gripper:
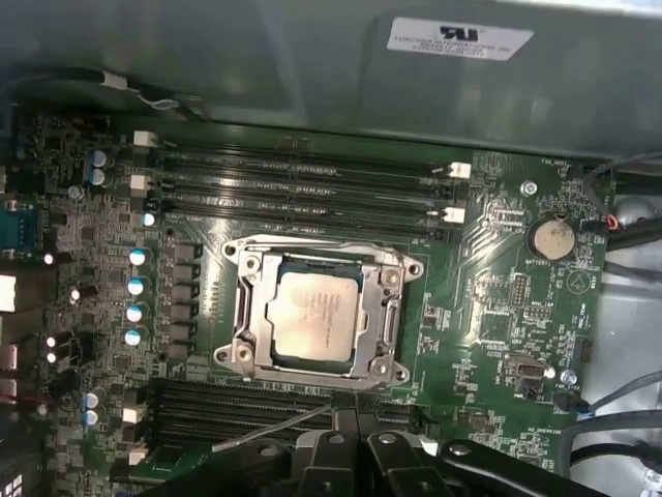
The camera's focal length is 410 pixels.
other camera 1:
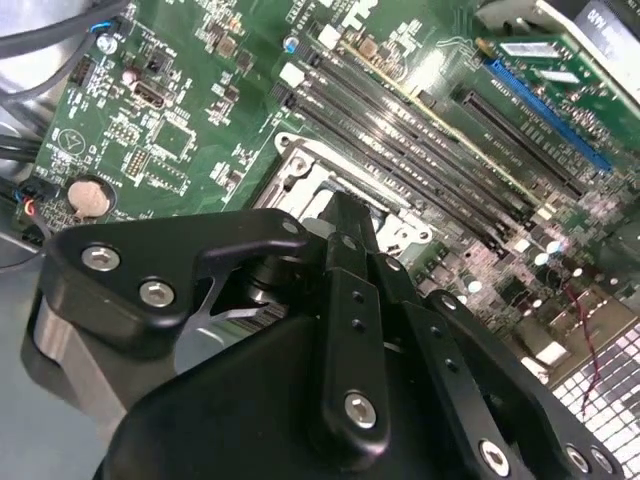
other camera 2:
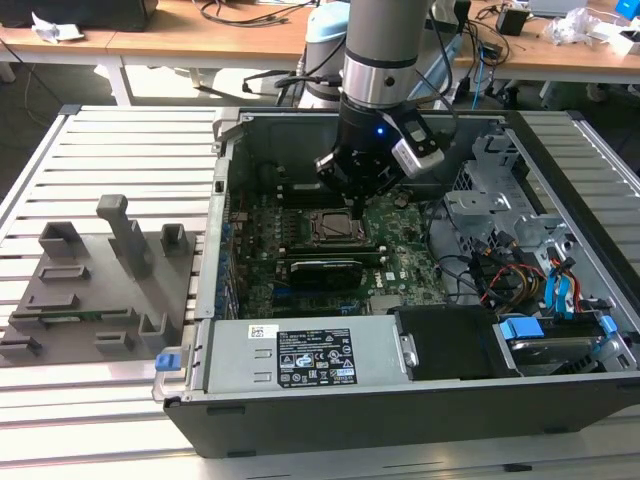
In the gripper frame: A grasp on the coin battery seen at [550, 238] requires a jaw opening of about 0.023 m.
